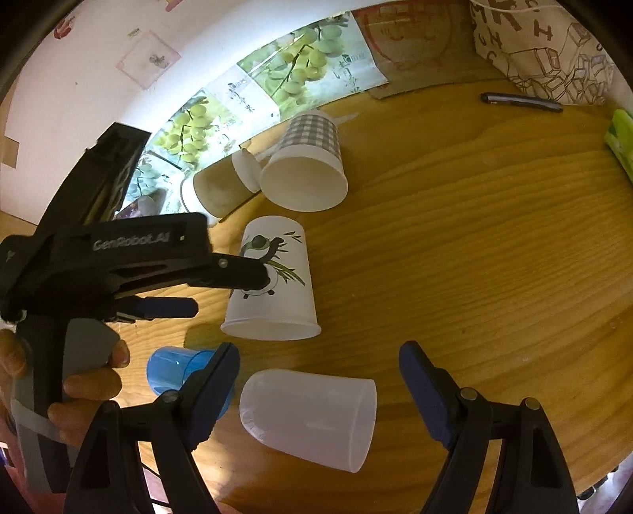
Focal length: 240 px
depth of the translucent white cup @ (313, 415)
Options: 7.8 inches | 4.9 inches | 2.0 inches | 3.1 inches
4.9 inches
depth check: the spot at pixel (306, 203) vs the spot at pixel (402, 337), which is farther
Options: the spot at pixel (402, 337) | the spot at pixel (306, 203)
the spot at pixel (306, 203)
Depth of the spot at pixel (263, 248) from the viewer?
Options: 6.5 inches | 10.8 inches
6.5 inches
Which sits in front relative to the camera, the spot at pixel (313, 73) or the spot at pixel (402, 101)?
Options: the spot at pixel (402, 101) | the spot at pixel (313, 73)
the spot at pixel (402, 101)
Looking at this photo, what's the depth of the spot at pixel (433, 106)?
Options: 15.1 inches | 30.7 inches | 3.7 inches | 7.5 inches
7.5 inches
